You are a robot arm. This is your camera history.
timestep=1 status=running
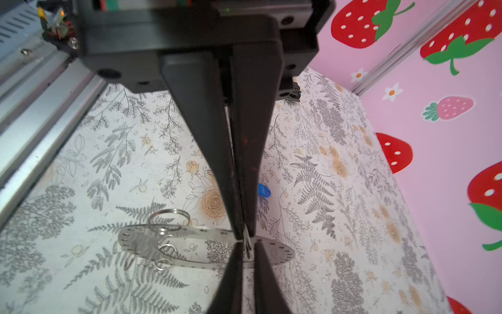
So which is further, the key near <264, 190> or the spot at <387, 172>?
the spot at <387, 172>
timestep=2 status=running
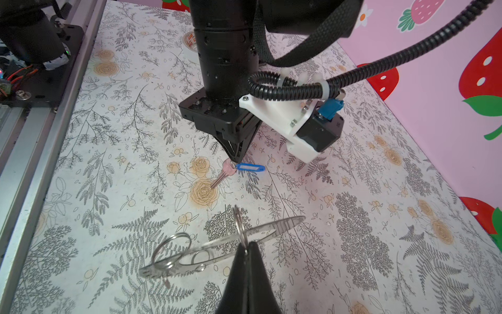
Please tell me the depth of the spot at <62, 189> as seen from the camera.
21.5 cm
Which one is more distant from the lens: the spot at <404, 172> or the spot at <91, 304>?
the spot at <404, 172>
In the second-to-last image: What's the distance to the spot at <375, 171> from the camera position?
48.4 cm
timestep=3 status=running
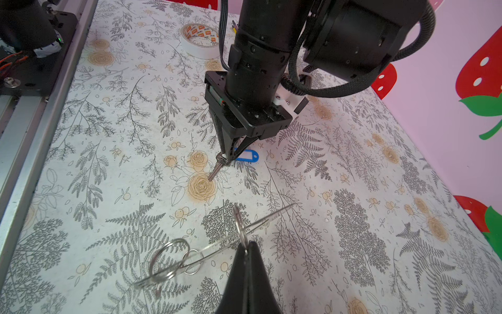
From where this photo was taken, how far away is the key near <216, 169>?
26.2 cm
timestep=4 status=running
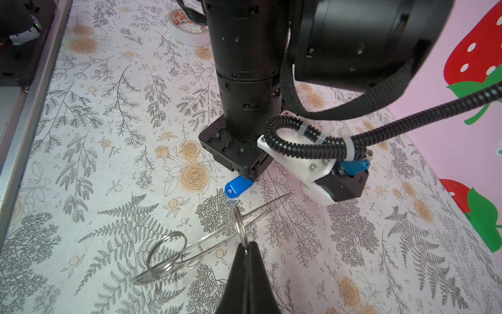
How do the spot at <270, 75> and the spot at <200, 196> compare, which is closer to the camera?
the spot at <270, 75>
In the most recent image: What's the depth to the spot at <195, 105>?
30.5 cm
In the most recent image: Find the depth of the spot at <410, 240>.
29.9 cm
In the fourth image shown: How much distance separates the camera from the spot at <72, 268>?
17.1 cm
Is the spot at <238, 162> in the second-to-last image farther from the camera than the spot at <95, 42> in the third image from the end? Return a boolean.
false
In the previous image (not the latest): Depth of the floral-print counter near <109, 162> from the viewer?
23.2 cm
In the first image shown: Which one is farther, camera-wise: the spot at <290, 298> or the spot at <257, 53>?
the spot at <290, 298>
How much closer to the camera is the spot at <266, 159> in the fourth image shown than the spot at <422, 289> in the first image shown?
17.6 cm
